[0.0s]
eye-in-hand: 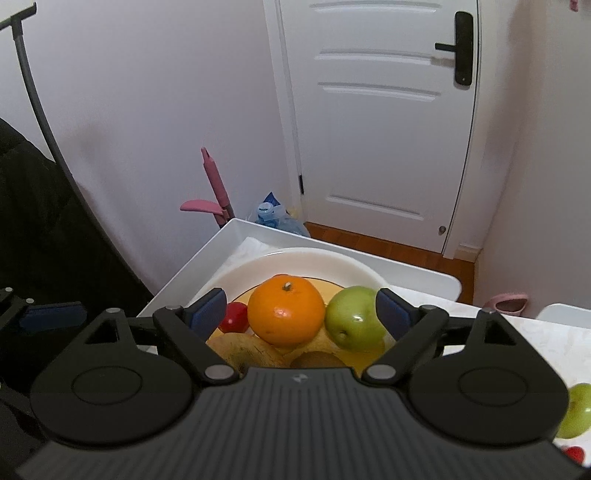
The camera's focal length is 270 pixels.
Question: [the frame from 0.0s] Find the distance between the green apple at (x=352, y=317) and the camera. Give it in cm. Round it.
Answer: 20

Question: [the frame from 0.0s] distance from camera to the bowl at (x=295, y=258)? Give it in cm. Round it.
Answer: 28

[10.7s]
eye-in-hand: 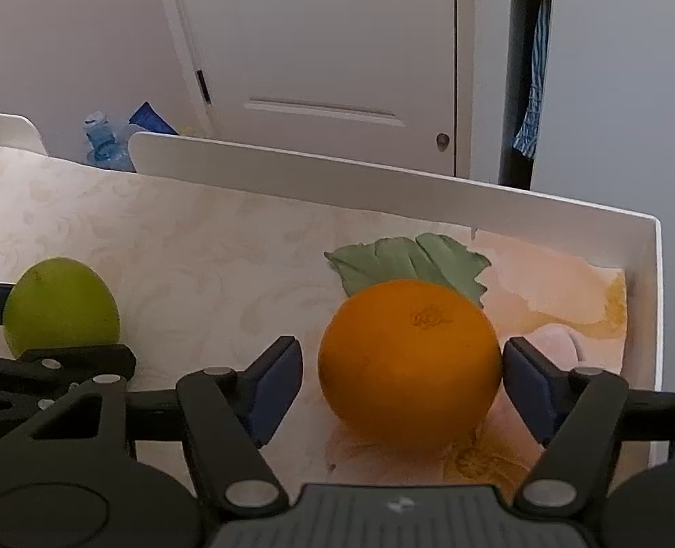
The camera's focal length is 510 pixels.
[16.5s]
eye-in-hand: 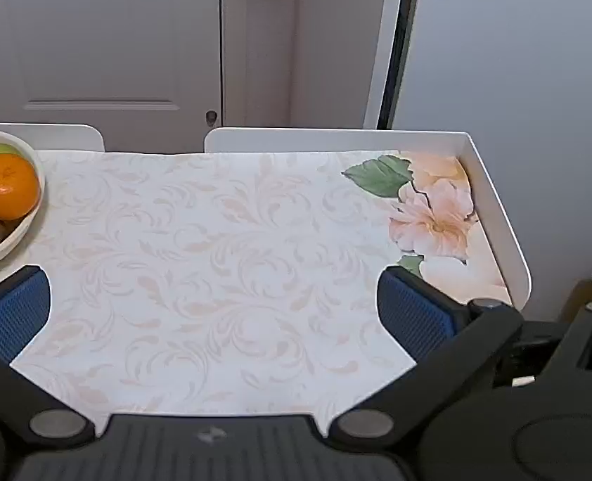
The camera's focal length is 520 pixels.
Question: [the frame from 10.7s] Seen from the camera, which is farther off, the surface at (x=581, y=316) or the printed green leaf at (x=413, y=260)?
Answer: printed green leaf at (x=413, y=260)

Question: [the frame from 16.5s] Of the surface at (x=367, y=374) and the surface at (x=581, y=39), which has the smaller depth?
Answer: surface at (x=367, y=374)

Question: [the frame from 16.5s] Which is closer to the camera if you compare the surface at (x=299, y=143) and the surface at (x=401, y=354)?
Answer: surface at (x=401, y=354)

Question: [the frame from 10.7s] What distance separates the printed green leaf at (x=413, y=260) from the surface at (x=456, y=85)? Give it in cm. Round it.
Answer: 100

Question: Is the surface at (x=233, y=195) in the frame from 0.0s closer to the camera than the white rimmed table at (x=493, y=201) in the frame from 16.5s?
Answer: No.

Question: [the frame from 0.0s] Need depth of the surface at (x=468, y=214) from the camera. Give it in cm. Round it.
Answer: 105

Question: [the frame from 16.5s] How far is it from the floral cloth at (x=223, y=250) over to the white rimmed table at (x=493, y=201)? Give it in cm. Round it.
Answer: 25

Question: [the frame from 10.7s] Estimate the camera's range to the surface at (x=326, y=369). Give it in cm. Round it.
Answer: 14

